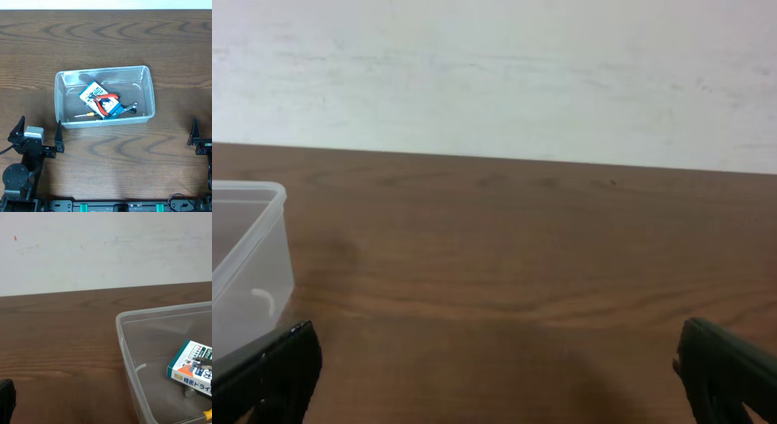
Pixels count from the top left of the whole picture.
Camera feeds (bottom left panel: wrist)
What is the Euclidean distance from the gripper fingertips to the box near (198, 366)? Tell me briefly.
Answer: The box near (198, 366) lies roughly 215 millimetres from the fingertips.
